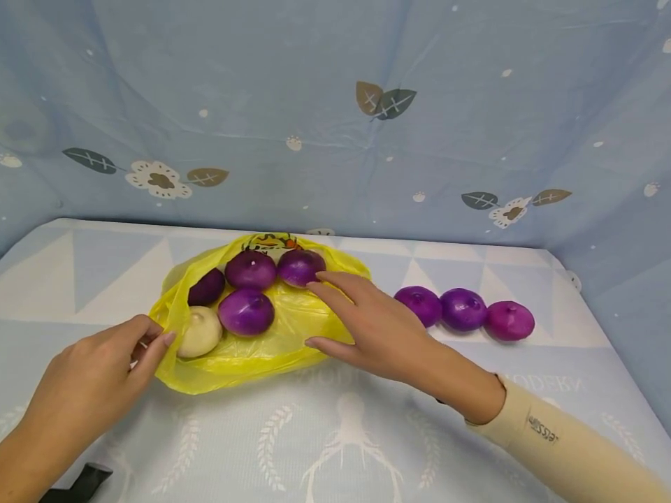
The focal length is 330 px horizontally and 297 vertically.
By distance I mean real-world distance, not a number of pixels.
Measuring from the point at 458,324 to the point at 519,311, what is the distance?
0.326ft

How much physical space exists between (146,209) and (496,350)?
0.65 meters

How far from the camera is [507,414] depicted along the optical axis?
0.32 meters

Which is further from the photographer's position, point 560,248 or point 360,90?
point 560,248

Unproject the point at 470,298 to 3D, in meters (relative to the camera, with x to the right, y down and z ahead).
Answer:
(0.213, 0.083, 0.522)

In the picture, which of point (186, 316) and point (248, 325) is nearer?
point (186, 316)

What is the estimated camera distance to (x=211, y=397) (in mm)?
423

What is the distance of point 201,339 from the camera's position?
1.414 ft

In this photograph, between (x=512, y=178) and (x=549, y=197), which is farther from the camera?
(x=549, y=197)

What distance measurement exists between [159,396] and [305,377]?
0.615ft

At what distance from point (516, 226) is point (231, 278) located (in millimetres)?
565

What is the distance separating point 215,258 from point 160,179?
21.6 centimetres

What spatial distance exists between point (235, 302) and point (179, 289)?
0.296ft

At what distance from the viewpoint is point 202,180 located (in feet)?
1.68

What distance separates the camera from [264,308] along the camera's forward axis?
470 millimetres

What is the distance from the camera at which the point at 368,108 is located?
16.97 inches

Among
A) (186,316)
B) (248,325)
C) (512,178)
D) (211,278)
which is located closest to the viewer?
(186,316)

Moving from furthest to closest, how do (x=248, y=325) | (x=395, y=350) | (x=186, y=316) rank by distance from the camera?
(x=248, y=325) > (x=186, y=316) > (x=395, y=350)

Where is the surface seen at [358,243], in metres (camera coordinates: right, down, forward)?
(0.044, -0.018, 0.650)

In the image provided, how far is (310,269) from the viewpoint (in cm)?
52.3

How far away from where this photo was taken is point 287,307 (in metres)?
0.53

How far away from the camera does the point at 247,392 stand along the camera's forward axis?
43.7cm

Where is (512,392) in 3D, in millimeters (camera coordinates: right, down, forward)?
(173, 153, 323)
